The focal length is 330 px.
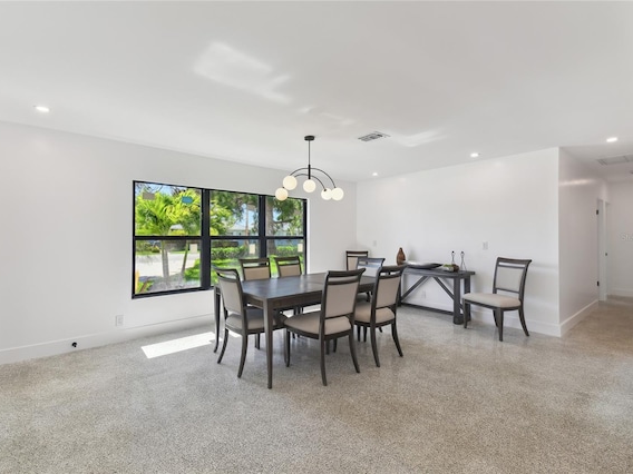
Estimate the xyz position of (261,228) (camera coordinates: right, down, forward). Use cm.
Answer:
(-92, -14, 539)

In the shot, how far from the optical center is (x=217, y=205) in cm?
483

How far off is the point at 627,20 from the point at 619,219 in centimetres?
677

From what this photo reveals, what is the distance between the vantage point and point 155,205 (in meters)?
4.23

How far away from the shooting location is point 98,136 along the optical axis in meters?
3.67

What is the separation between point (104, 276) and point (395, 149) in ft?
12.8

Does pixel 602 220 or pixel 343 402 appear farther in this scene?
pixel 602 220

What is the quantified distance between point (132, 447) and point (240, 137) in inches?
119

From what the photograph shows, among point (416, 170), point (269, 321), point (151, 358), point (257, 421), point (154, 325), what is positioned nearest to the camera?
point (257, 421)

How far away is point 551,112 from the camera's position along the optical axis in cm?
311

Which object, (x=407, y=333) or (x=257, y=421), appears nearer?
(x=257, y=421)

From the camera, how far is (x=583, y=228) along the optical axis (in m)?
5.10

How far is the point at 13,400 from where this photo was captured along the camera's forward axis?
244 cm

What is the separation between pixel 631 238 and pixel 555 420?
6.49 metres

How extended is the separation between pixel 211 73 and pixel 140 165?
7.47ft

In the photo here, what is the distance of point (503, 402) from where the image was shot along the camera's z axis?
8.35 ft

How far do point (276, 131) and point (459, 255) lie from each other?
3504 mm

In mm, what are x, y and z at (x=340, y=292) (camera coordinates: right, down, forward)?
(209, 493, 2940)

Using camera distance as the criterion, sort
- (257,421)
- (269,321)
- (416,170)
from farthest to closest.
(416,170) → (269,321) → (257,421)

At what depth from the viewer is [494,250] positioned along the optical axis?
488 centimetres

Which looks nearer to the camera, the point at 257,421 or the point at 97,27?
the point at 97,27

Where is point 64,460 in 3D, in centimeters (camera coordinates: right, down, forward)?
(-145, 128, 182)

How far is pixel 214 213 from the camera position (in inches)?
189
